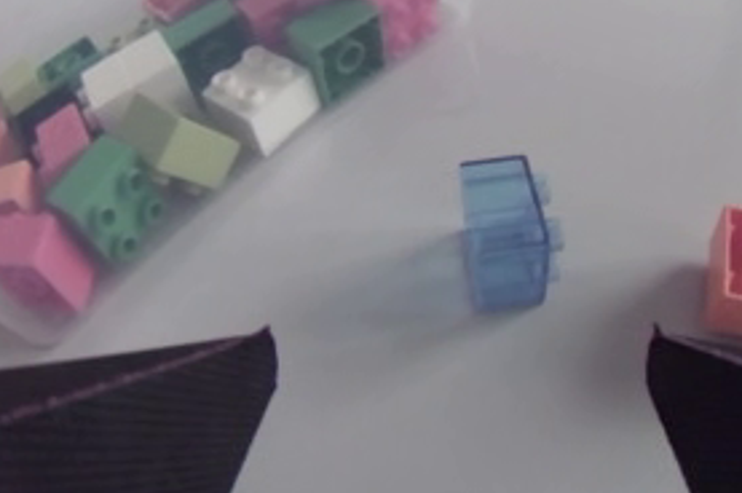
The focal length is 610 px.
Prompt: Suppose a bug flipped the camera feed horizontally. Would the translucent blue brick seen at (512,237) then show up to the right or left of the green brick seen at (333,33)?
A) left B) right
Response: A

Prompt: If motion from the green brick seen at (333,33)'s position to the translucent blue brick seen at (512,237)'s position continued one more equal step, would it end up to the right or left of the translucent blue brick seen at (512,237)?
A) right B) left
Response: A

